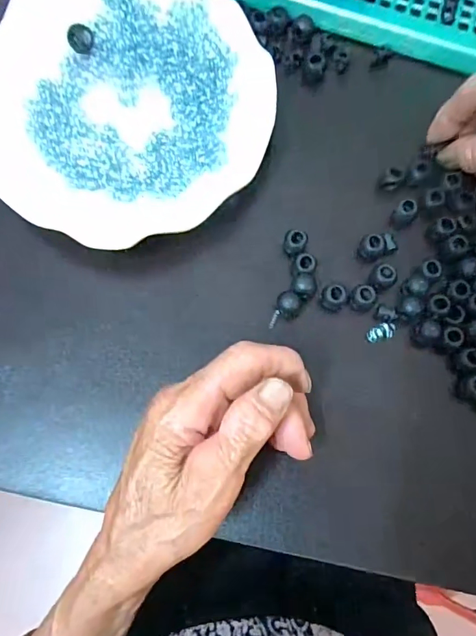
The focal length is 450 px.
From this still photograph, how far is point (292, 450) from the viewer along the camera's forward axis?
0.735 ft

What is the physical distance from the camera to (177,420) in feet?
0.66

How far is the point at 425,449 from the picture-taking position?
27.2 centimetres

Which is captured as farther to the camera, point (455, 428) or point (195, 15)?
point (195, 15)

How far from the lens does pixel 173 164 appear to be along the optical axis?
29.4 cm

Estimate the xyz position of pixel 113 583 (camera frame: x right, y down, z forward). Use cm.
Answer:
(-5.7, 12.3, 20.2)

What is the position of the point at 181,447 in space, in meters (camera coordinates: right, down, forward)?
(-0.025, 0.059, 0.201)

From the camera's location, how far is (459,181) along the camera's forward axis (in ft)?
0.97

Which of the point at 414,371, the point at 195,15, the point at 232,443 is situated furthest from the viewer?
the point at 195,15

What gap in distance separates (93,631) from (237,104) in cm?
31.1

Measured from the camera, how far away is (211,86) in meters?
0.30

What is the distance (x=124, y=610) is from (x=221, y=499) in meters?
0.09

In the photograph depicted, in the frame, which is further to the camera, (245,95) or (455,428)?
(245,95)

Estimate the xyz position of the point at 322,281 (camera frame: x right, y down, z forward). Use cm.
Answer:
(5.4, -2.2, 28.8)

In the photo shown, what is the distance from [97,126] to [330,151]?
0.508 ft

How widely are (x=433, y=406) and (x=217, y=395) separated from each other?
0.15 meters

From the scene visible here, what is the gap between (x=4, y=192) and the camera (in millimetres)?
276

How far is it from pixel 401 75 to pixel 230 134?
135mm

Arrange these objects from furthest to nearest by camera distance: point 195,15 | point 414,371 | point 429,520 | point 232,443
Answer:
point 195,15
point 414,371
point 429,520
point 232,443

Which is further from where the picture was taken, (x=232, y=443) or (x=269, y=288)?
(x=269, y=288)

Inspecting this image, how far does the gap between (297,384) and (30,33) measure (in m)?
0.28

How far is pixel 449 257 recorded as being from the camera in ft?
0.93

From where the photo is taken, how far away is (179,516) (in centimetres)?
19.1
